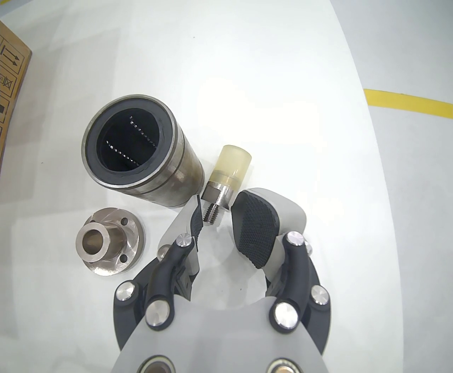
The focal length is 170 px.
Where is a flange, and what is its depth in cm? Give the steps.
Pixel: (110, 238)
Opposite edges: (90, 269), (130, 213)
Span in the image = sqrt((130 - 90)^2 + (269 - 213)^2) = 69 px
Real span: about 5.3 cm
Depth = focal length * real span / span in the image = 170 * 5.3 / 69 = 13.1 cm
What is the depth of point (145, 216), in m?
0.151
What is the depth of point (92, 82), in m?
0.188
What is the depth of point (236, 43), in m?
0.182
